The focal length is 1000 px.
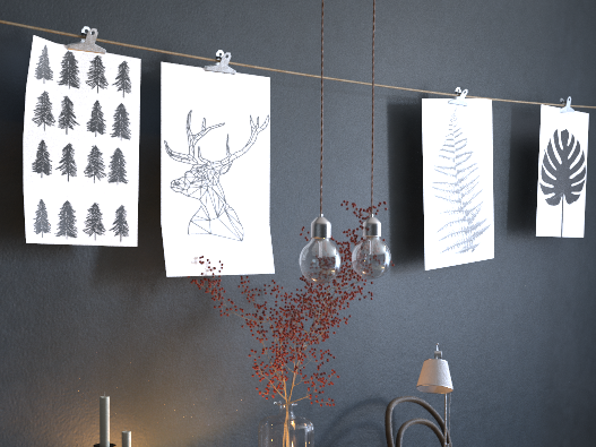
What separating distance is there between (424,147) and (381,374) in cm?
89

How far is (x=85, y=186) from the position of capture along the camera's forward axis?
111 inches

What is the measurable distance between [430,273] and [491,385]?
26.5 inches

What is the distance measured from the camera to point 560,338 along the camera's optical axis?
4.84 m

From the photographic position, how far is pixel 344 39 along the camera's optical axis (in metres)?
3.74

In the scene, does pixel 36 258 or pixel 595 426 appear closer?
pixel 36 258

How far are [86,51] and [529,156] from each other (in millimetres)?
2449

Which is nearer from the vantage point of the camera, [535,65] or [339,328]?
[339,328]

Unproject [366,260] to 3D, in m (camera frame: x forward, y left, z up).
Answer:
(2.83, -0.19, -0.11)

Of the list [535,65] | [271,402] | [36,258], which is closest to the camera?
[36,258]

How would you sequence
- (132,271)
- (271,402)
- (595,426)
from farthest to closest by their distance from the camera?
1. (595,426)
2. (271,402)
3. (132,271)

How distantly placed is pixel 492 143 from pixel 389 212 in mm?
746

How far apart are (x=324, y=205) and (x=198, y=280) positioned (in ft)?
2.11

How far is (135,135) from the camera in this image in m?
2.94

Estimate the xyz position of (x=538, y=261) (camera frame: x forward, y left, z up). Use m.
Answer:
(4.70, -1.09, -0.18)

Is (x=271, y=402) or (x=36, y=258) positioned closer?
(x=36, y=258)

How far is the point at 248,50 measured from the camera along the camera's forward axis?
3392 millimetres

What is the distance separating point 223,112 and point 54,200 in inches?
27.1

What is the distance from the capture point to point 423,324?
4.09 meters

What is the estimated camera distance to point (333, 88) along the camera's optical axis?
3.69m

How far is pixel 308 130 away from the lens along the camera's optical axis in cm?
360

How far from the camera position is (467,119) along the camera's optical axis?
4128 millimetres

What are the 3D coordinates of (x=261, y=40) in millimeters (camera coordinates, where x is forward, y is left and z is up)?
(3436, 125, 620)
